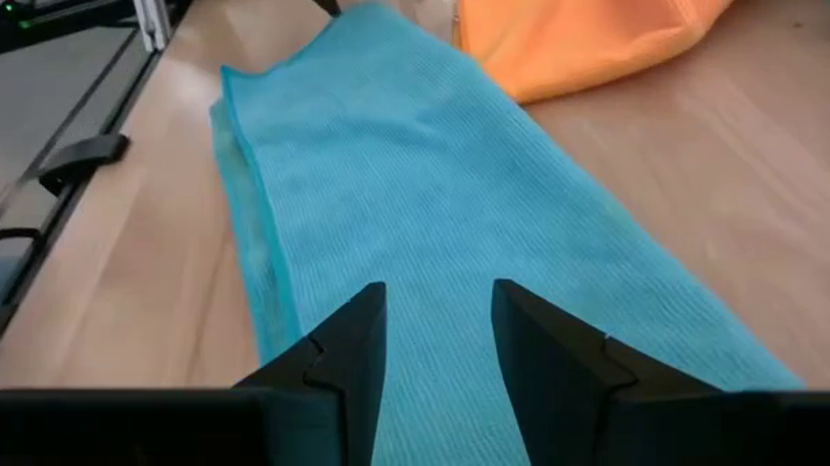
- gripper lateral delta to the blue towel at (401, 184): 0.8 centimetres left
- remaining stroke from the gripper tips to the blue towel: 11.1 centimetres
